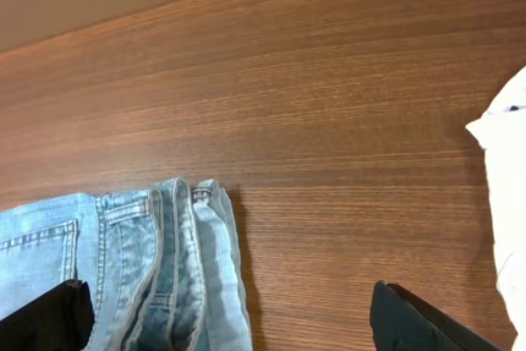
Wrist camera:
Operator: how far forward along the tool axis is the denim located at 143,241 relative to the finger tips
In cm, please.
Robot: 19.7 centimetres
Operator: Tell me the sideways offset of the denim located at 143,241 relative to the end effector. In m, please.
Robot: 0.074 metres left
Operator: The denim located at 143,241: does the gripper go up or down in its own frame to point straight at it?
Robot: down
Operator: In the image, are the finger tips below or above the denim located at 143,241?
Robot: below
